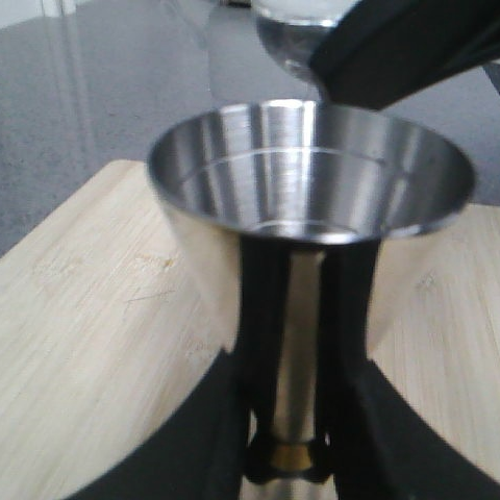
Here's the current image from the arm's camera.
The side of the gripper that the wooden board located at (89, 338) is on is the left.
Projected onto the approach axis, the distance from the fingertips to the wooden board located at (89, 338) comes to 3.0 in.
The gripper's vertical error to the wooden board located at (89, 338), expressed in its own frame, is 1.5 in down.
